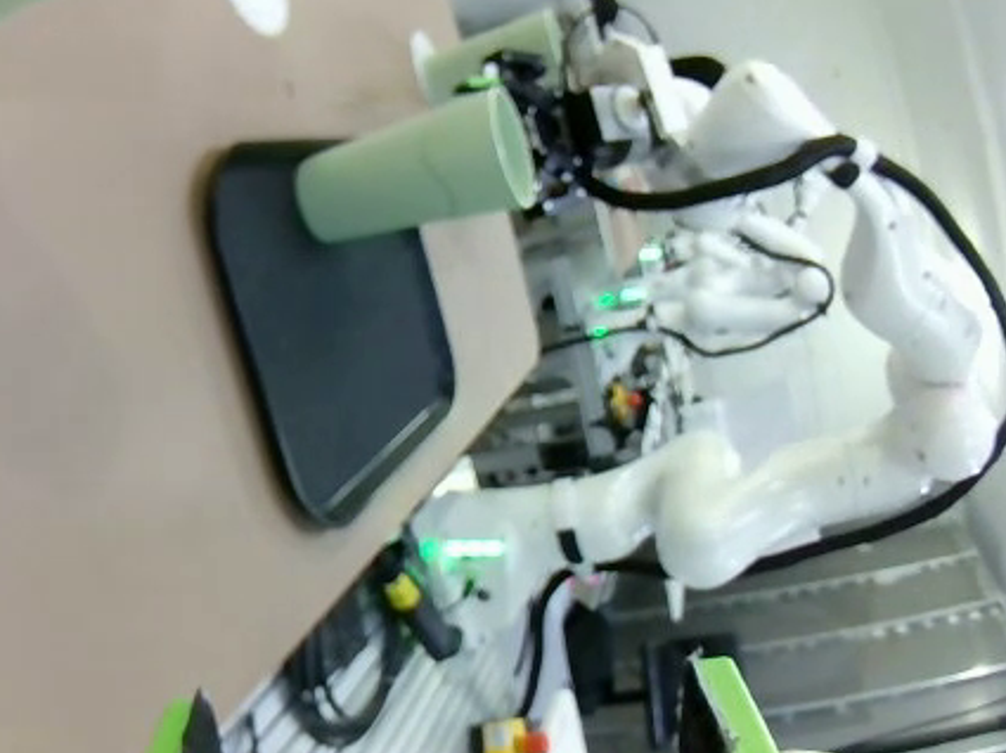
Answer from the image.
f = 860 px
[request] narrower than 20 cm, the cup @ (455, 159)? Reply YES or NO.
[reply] YES.
